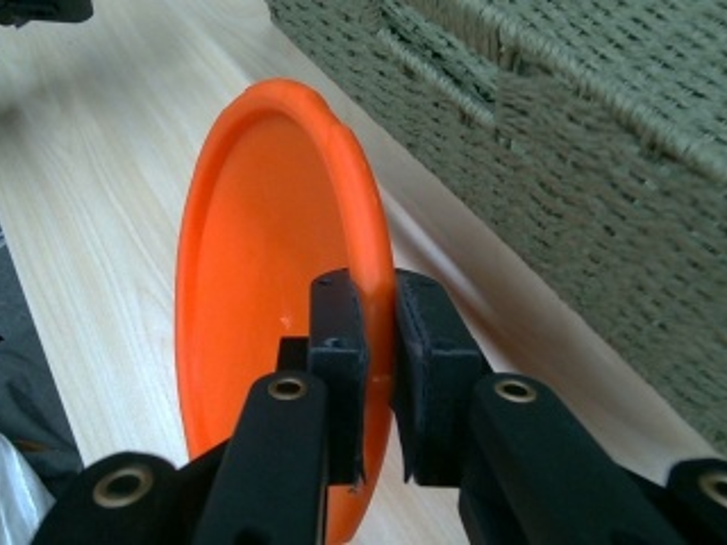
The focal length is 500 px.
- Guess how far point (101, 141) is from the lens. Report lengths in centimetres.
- The depth is 35.2cm.
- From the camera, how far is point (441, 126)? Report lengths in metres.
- That's 0.244m.
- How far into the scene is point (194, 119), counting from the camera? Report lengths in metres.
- The depth is 0.343m.
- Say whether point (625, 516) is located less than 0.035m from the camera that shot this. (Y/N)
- N
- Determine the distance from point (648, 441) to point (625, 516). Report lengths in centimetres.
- Close to 19.6cm.
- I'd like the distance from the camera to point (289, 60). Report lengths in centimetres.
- 34.9cm from the camera.
